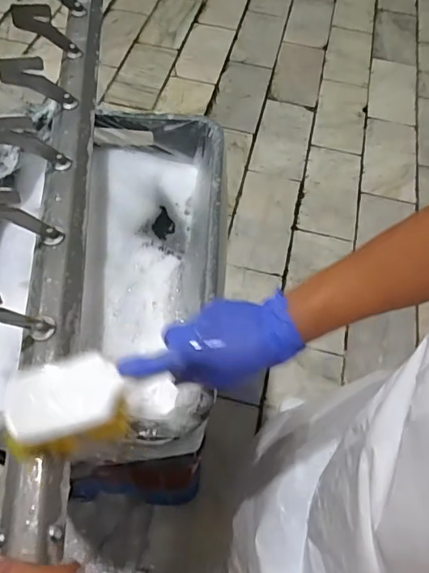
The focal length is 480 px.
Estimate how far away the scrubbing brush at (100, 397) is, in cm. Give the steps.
Edge pixels: (3, 414), (174, 366)
Physical size across the view ≈ 18.0 cm
Apparent size = √((174 − 3)² + (414 − 366)²) = 178 px
Distance = focal length × physical size / apparent size = 480 × 18.0 / 178 = 48.5 cm
